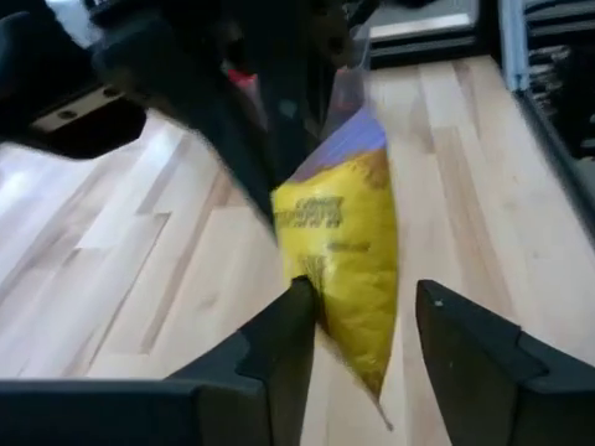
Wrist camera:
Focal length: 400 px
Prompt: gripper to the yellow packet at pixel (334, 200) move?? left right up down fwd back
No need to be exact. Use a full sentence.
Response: Expressed in the hand's own frame, the displacement to the yellow packet is 0.01 m left, 0.03 m up and 0.00 m forward.

